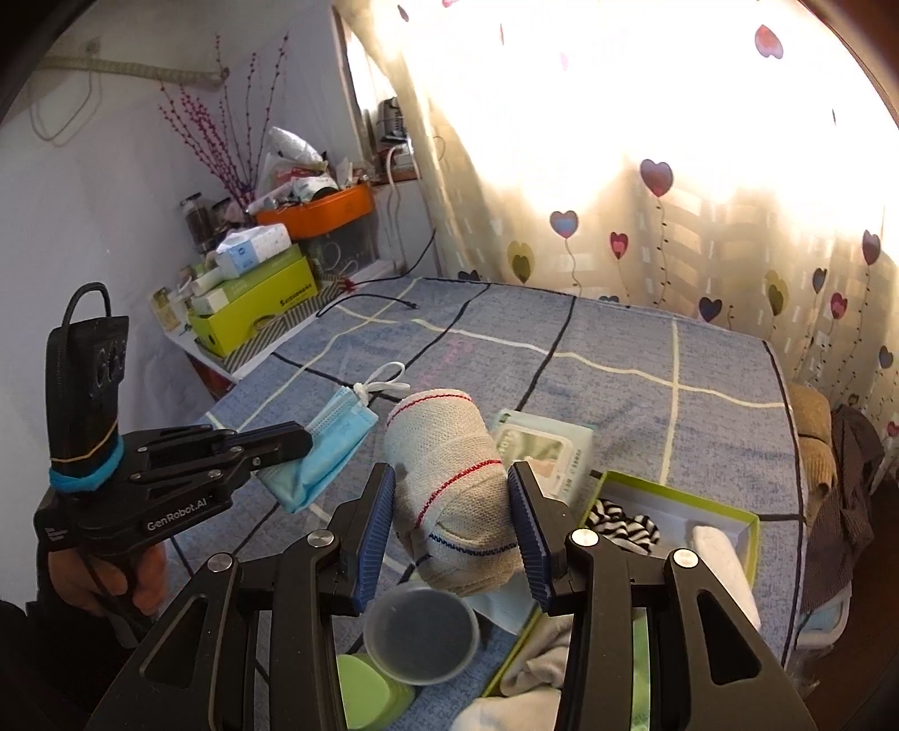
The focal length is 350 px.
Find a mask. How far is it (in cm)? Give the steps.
Pixel: (341, 425)
Edges: (319, 412), (356, 449)
Size in pixels = √((356 - 319)² + (449 - 412)²) = 52 px
Physical size ≈ 3.3 cm
Depth = focal length × physical size / size in pixels = 350 × 3.3 / 52 = 22.2 cm
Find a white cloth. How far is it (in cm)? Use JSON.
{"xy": [450, 504], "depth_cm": 10.6}
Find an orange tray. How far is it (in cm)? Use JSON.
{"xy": [304, 219], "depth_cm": 63.7}
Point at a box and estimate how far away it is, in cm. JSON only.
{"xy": [232, 326], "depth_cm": 58.0}
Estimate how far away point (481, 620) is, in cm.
20.0
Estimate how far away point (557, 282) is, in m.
0.55
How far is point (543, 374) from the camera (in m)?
0.40
